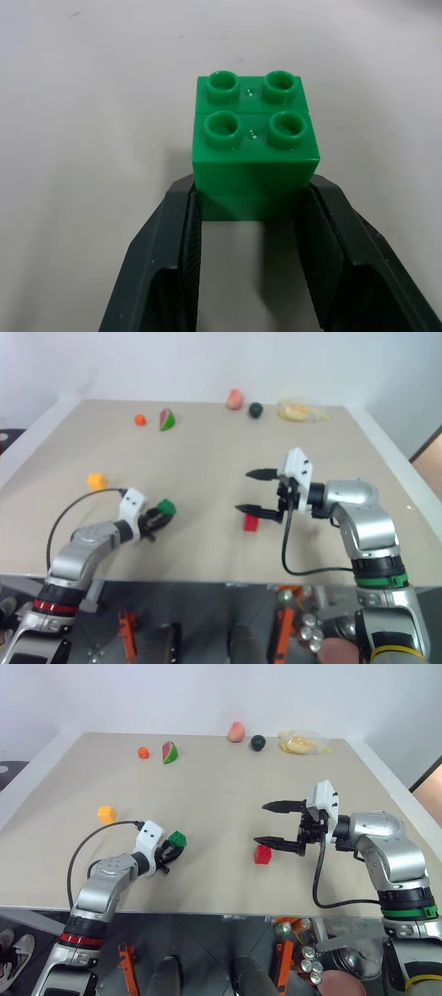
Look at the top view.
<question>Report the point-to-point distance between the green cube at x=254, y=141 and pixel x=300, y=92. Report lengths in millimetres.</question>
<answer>around 26mm</answer>
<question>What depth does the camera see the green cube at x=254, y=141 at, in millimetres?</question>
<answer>around 75mm</answer>
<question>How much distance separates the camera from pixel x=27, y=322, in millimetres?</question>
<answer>around 79mm</answer>
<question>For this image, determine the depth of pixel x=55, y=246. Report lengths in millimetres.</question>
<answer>around 92mm</answer>
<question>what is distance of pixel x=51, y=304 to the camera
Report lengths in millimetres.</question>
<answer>around 81mm</answer>
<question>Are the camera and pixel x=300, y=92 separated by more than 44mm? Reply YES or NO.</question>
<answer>YES</answer>
